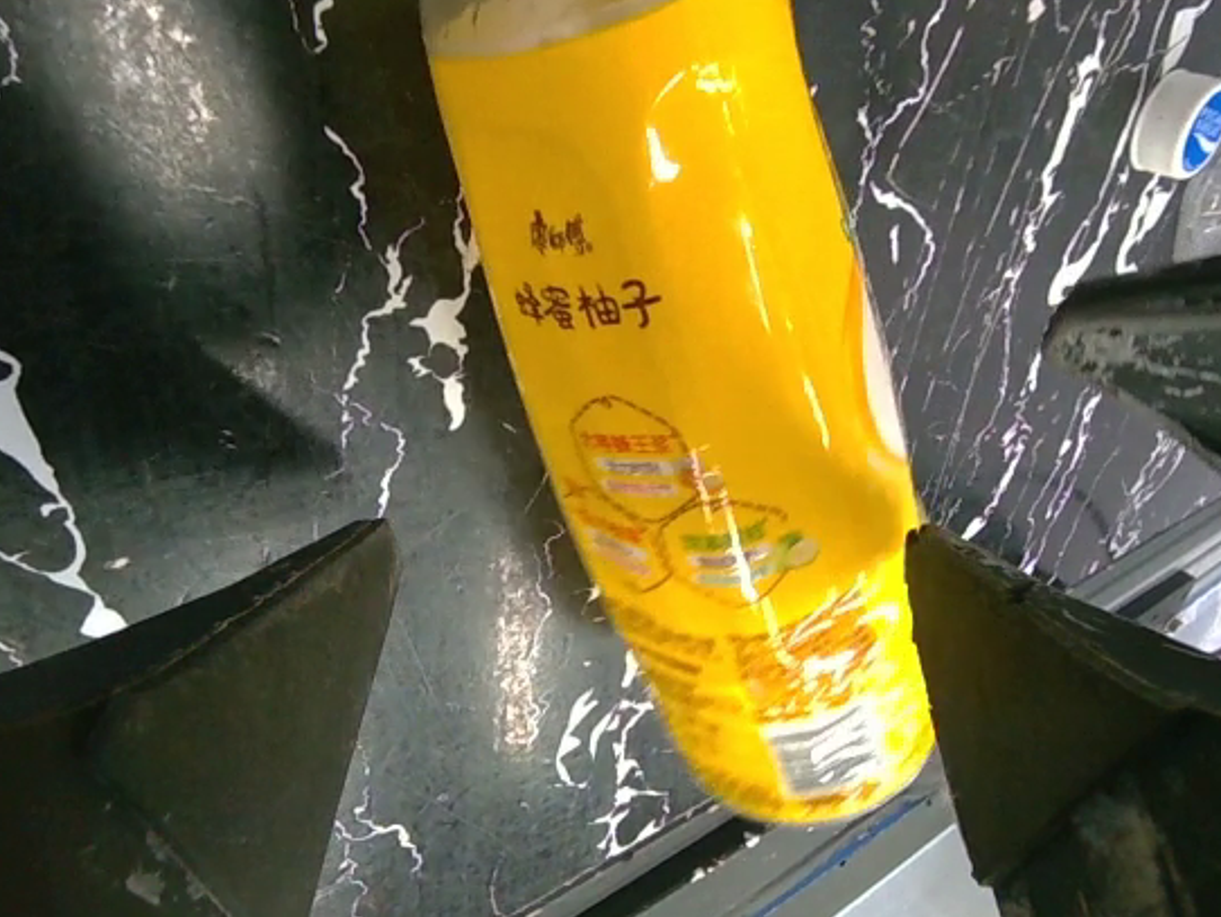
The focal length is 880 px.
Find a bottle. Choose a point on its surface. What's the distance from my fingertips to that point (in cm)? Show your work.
Where the fingertips would meet: pixel (642, 539), depth ≈ 14.9 cm
Bottle: pixel (692, 332), depth ≈ 11.9 cm
Ahead = object depth - fingertip depth = 11.9 - 14.9 = -3.0 cm
Right of the fingertips ≈ 0.7 cm
Down from the fingertips ≈ -3.2 cm
Straight-line distance = √(ahead² + right² + down²) = √((-3.0)² + 0.7² + (-3.2)²) = 4.4 cm
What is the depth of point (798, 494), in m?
0.13
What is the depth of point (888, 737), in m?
0.16
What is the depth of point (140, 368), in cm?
12.6
